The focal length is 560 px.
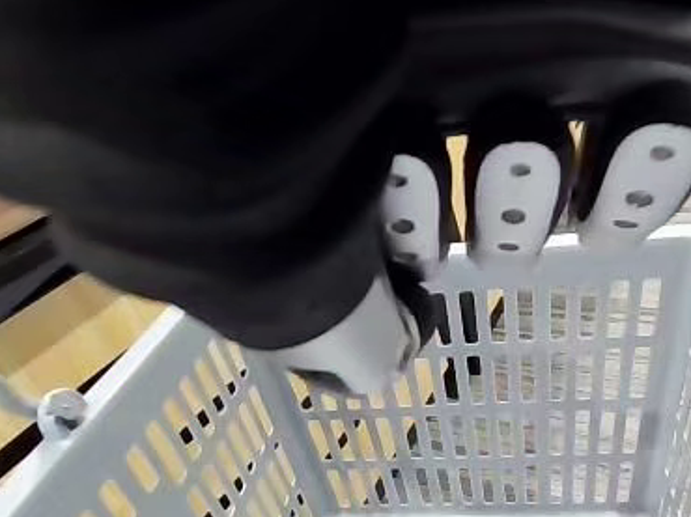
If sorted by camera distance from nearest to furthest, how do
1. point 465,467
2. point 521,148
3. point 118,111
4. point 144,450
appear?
point 118,111
point 521,148
point 144,450
point 465,467

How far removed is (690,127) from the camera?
0.229ft

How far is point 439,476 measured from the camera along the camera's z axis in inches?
15.21

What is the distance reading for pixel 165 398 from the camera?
0.819ft

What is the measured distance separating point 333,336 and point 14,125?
4.9cm

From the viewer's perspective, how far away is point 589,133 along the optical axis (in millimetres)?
82

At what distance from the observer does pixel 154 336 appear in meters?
0.26

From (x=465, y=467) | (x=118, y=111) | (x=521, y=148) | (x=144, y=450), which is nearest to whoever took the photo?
(x=118, y=111)

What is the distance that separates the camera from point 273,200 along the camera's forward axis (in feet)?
0.21

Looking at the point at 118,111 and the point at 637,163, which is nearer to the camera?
the point at 118,111

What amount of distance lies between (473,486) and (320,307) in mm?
322

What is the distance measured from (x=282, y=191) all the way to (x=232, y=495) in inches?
10.43

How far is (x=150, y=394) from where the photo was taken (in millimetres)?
241

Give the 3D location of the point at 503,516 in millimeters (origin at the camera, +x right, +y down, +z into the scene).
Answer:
(105, 171, 356)

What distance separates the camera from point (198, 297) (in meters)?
0.07

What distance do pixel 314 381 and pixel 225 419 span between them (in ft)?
0.65

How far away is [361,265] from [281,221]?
1.7 centimetres

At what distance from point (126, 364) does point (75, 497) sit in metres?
0.06

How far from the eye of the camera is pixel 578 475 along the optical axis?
14.19 inches

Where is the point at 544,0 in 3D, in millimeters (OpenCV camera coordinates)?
(24, -31, 67)

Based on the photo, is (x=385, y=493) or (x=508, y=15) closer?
(x=508, y=15)

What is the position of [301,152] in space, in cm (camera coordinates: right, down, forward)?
(-0.4, -1.1, 6.1)
